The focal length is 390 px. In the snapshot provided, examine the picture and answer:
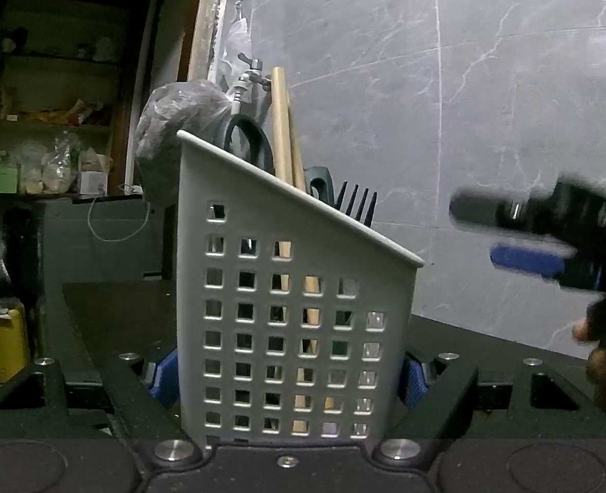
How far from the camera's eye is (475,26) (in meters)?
0.50

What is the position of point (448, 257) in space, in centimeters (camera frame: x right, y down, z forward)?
(22.6, 1.8, 57.0)

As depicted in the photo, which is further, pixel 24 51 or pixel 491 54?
pixel 24 51

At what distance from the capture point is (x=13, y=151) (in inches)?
61.76

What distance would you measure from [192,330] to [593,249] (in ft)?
0.61

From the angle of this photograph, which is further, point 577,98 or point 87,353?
point 577,98

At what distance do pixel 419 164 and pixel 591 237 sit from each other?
0.48m

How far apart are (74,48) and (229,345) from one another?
2311 mm

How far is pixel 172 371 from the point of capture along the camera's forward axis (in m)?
0.11

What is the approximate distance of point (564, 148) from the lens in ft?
1.38

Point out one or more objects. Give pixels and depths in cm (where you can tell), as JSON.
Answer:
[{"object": "fork", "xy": [360, 208]}, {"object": "dark worktop", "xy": [113, 318], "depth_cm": 44.7}, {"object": "white plastic utensil holder", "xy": [294, 329], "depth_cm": 11.5}]

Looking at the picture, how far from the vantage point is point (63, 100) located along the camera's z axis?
1.70 m

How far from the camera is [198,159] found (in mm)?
107

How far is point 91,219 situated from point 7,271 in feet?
2.51

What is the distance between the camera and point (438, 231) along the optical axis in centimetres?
58.3

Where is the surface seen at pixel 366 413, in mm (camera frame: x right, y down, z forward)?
(21, 54, 116)

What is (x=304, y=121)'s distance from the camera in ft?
2.71

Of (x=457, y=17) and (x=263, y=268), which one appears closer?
(x=263, y=268)
